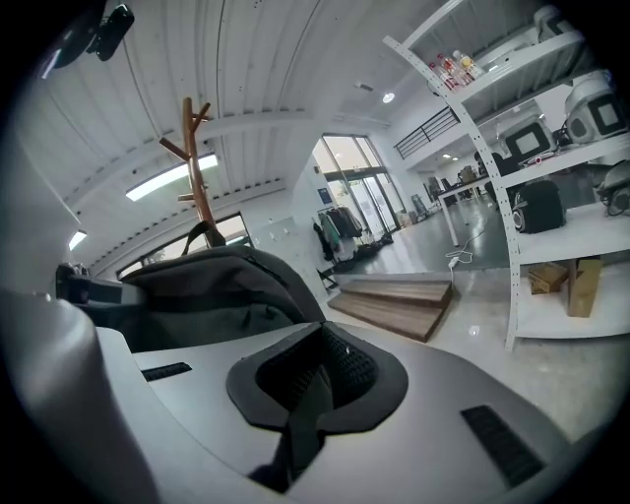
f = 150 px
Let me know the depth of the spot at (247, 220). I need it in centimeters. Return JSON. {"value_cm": 302.1}
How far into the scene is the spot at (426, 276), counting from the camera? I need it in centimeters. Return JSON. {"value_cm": 146.6}
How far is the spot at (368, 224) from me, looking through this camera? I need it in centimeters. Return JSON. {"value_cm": 446.8}
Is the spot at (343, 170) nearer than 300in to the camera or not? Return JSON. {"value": true}
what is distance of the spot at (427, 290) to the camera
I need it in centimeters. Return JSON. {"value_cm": 129.7}
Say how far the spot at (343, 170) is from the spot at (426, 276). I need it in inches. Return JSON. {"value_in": 164.8}
